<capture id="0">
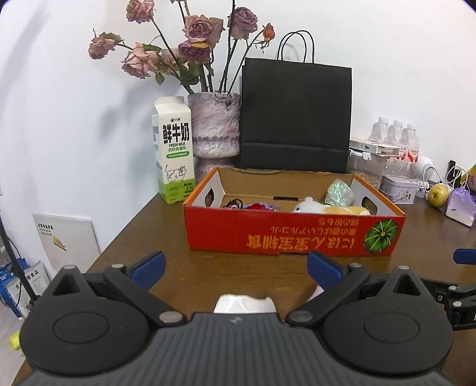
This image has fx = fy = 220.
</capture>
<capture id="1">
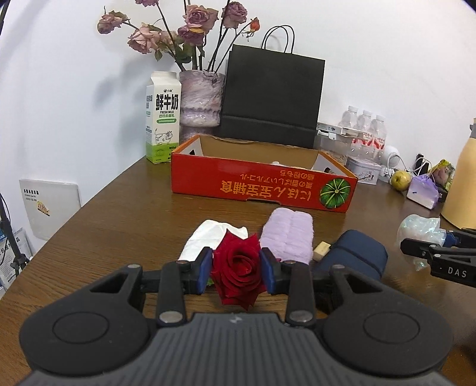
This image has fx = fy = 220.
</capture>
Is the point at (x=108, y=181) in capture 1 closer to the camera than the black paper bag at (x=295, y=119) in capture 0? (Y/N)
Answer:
N
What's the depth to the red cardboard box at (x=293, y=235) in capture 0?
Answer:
28.7 centimetres
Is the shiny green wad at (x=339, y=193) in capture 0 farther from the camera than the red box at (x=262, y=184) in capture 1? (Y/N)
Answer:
Y
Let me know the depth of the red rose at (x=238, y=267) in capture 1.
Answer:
14.7 centimetres
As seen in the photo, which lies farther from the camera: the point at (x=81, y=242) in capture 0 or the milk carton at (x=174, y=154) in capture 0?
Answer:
the point at (x=81, y=242) in capture 0
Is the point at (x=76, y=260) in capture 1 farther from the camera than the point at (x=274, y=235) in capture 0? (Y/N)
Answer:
N
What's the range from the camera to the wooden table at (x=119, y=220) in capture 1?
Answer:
28.0 centimetres
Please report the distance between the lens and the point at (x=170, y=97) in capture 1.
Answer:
47.8 centimetres
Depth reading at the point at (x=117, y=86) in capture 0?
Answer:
54.0 centimetres
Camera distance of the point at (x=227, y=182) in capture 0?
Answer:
50.6 centimetres
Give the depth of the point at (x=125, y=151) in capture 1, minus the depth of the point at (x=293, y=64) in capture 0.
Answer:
25.6 centimetres
